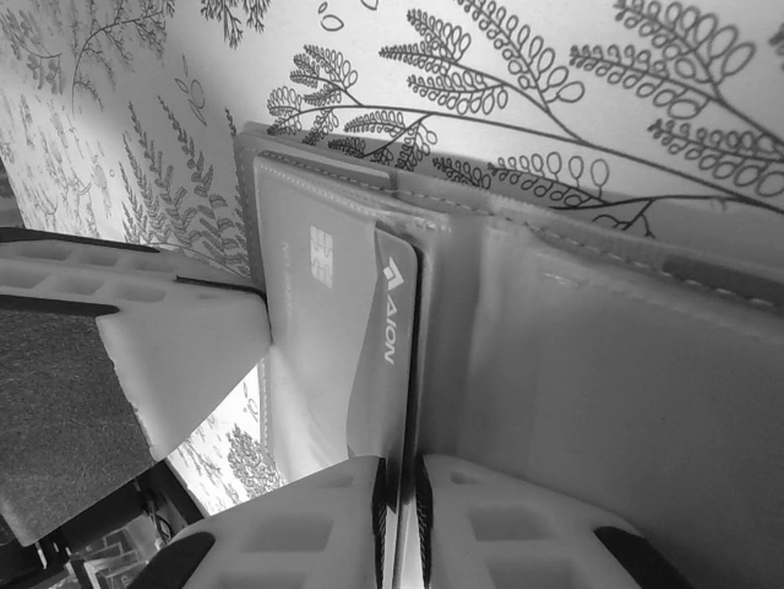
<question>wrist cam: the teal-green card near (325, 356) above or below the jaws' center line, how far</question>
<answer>That's 14 millimetres up, gripper frame.</answer>
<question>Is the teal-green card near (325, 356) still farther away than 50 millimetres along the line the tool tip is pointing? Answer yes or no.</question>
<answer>No.</answer>
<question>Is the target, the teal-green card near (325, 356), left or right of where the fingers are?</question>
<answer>Left.</answer>
